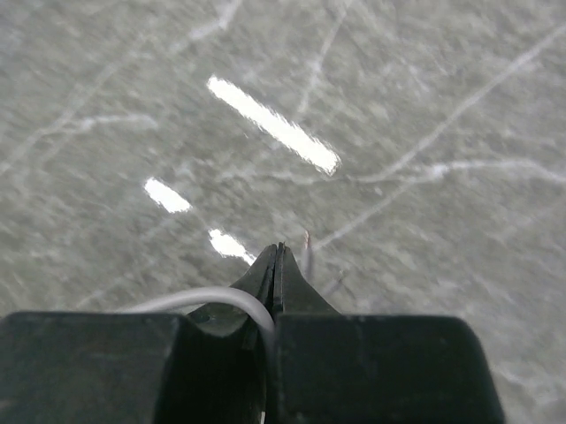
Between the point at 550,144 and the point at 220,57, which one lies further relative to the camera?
the point at 220,57

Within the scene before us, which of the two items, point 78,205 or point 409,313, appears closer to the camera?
point 409,313

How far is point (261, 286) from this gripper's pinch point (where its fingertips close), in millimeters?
51

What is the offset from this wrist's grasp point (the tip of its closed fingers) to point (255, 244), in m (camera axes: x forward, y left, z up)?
(0.205, 0.030, -0.016)

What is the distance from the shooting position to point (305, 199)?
13.52 inches

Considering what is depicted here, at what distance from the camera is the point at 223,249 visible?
1.188 ft

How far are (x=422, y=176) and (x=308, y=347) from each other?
1.034 feet

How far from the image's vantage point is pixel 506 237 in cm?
30.4

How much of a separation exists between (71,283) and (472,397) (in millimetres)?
468

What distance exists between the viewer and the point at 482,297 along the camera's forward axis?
1.009 feet

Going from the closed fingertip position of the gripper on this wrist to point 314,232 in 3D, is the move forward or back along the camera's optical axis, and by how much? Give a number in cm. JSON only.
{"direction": "forward", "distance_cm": 19.2}

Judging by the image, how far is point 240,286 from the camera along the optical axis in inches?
3.88

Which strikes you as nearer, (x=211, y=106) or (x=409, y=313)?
(x=409, y=313)

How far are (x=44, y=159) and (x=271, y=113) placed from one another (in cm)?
28.5

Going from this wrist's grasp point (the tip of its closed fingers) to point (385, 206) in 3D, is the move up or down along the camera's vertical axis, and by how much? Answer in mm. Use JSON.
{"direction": "up", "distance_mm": 22}

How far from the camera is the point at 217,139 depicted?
36.4 cm

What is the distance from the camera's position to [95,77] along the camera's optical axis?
398mm

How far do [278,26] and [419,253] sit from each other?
0.263 metres

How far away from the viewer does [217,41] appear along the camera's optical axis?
0.365 m

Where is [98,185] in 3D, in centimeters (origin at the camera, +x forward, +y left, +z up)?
(39.6, 21.9, 2.8)

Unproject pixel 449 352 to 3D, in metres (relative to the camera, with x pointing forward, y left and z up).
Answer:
(0.032, -0.015, -0.013)

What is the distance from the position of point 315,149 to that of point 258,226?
9.5cm

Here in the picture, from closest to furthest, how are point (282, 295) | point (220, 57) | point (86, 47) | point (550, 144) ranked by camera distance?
point (282, 295) < point (550, 144) < point (220, 57) < point (86, 47)

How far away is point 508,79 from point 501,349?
239 mm

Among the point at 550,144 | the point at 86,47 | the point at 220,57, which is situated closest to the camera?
the point at 550,144

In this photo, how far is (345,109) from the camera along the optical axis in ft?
1.101

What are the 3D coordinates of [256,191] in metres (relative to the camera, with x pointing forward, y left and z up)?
(0.354, 0.033, 0.019)
